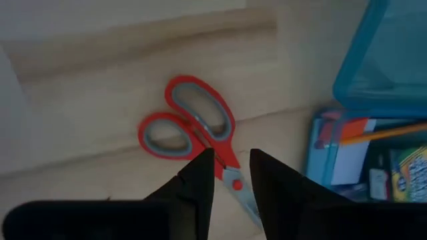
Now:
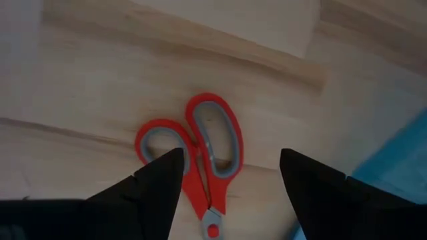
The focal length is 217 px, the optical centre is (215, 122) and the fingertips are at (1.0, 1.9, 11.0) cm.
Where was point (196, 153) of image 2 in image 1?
[192, 129]
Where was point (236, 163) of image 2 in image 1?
[229, 124]
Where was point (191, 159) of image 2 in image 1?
[189, 135]
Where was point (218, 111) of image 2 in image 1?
[194, 88]
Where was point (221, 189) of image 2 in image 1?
[226, 149]
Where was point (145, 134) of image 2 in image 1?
[144, 132]
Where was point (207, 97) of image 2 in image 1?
[178, 80]
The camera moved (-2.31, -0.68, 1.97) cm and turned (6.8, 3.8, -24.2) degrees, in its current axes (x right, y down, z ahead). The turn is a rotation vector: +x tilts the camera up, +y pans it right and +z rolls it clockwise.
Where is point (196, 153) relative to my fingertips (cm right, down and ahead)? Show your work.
In image 1: (192, 129)
Lens distortion: small
Corrected for the turn = (192, 129) rotated by (-6.8, -3.8, 24.2) degrees = (171, 141)
Parallax in x = 171 - 196 = -25 px
Pixels from centre = 171 - 215 = -44 px
Depth = (focal length * move right - pixels from centre * move ahead) / parallax = (217 * (-2.31) - (-44) * 1.97) / (-25) = (-501.27 - (-86.68)) / (-25) = -414.59 / (-25) = 16.6 cm
Right of the camera = (x - centre x) * depth / focal length = (196 - 215) * 16.6 / 217 = -1.5 cm
Down from the camera = (y - centre y) * depth / focal length = (153 - 122) * 16.6 / 217 = 2.4 cm
Offset = (right, down, depth) - fingertips = (-1.5, 2.4, 16.6) - (1.0, 1.9, 11.0) = (-2.5, 0.5, 5.6) cm
If I closed now, would that point be between the fingertips? no
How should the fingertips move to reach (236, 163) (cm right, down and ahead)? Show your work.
In image 1: (229, 124)
Lens distortion: small
Corrected for the turn = (229, 124) rotated by (-6.8, -3.8, 24.2) degrees = (208, 152)
Parallax in x = 208 - 236 = -28 px
Pixels from centre = 208 - 215 = -7 px
Depth = (focal length * move right - pixels from centre * move ahead) / parallax = (217 * (-2.31) - (-7) * 1.97) / (-28) = (-501.27 - (-13.79)) / (-28) = -487.48 / (-28) = 17.4 cm
Right of the camera = (x - centre x) * depth / focal length = (236 - 215) * 17.4 / 217 = 1.7 cm
Down from the camera = (y - centre y) * depth / focal length = (163 - 122) * 17.4 / 217 = 3.3 cm
Offset = (right, down, depth) - fingertips = (1.7, 3.3, 17.4) - (1.0, 1.9, 11.0) = (0.7, 1.4, 6.4) cm
If I closed now, would that point be between the fingertips? no
